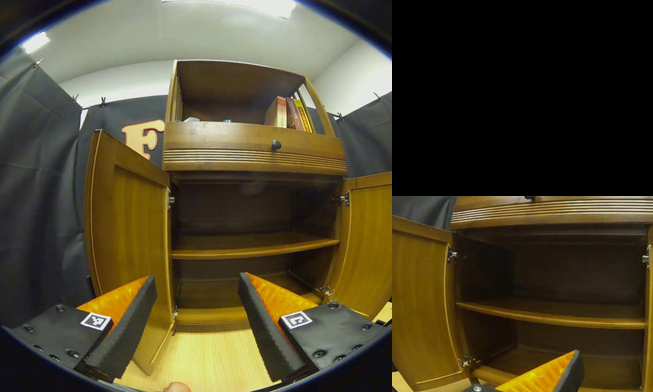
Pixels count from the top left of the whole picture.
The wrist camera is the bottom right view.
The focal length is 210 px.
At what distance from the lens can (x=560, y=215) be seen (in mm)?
398

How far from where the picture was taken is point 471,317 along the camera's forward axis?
70.3cm

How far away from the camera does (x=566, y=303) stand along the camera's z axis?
688 millimetres

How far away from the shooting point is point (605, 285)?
29.69 inches

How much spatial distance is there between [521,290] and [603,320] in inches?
20.95

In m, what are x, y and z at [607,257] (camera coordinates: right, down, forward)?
(0.339, -0.166, 0.739)

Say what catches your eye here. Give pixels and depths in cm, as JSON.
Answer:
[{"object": "inner shelf", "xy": [552, 313], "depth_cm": 52.6}]

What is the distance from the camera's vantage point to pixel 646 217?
1.021 ft

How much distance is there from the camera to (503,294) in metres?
0.880

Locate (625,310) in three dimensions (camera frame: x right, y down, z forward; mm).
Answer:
(293, 62, 529)

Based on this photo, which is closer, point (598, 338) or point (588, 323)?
point (588, 323)

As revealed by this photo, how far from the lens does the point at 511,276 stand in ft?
3.072

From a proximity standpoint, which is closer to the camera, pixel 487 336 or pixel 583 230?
pixel 583 230

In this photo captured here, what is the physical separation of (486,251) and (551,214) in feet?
1.302

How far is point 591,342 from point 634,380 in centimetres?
29.7

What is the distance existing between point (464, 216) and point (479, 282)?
0.273m

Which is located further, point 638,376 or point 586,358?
point 586,358

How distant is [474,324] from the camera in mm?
724
